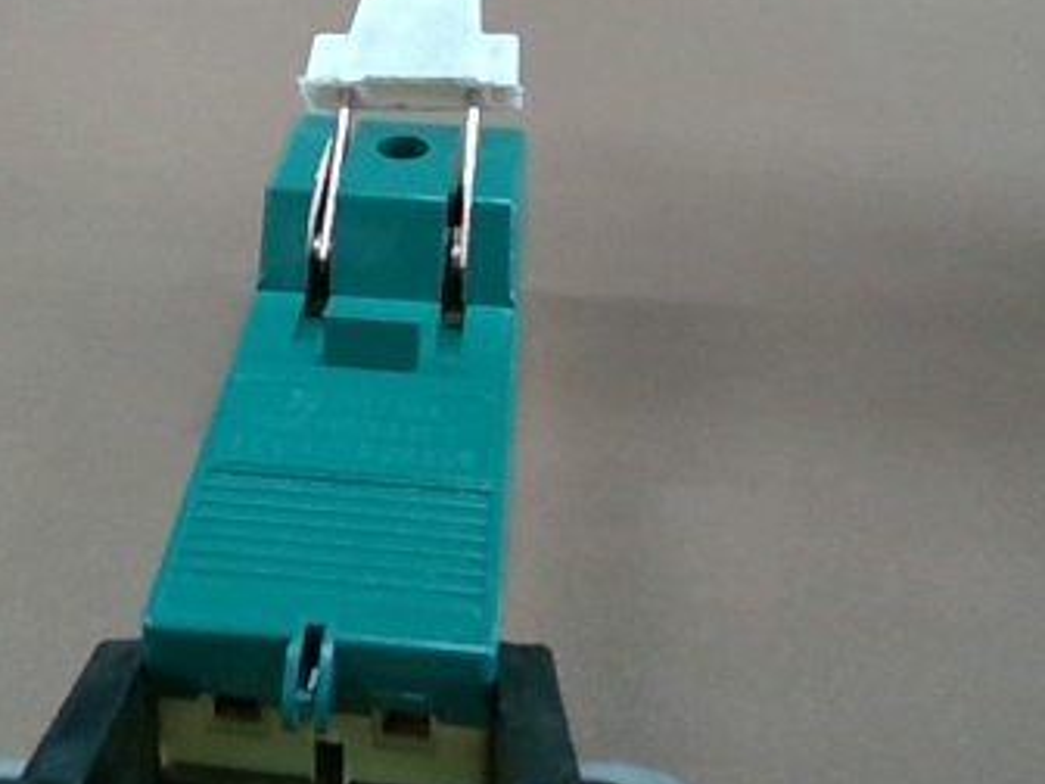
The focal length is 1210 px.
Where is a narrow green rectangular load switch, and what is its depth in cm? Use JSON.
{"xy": [325, 608], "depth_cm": 14.6}
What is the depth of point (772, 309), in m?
0.250
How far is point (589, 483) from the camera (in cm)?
20.7
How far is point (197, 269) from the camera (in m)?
0.259
